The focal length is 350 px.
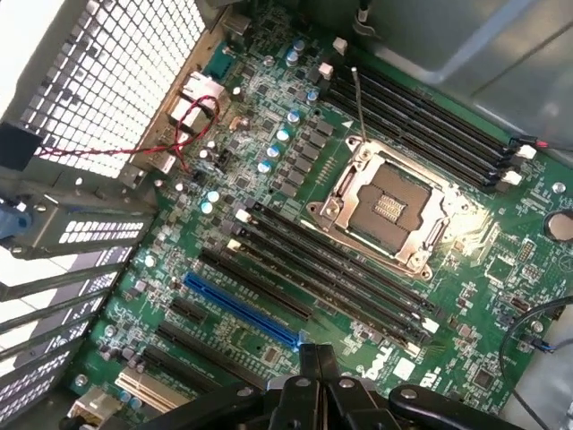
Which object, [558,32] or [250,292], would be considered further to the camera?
[250,292]

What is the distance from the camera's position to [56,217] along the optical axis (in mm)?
151

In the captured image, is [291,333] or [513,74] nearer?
[513,74]

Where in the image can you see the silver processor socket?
[390,205]

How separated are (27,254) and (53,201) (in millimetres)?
25

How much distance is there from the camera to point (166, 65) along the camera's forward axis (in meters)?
0.206

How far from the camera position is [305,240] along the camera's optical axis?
0.256 meters

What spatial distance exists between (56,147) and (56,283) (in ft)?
0.234

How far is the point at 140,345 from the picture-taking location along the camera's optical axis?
25.7 cm

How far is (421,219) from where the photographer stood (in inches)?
9.94

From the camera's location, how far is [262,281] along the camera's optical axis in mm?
254

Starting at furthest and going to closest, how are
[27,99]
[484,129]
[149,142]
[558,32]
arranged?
[484,129], [149,142], [558,32], [27,99]

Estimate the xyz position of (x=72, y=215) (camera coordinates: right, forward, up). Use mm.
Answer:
(-98, 161, 2)

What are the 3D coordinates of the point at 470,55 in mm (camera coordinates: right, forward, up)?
(110, 208, 97)

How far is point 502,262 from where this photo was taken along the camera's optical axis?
0.253m

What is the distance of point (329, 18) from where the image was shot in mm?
246

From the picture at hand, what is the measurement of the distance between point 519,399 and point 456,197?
14.4cm

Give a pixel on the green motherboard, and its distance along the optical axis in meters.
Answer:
(268, 178), 0.258 meters

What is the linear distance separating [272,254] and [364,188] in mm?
82
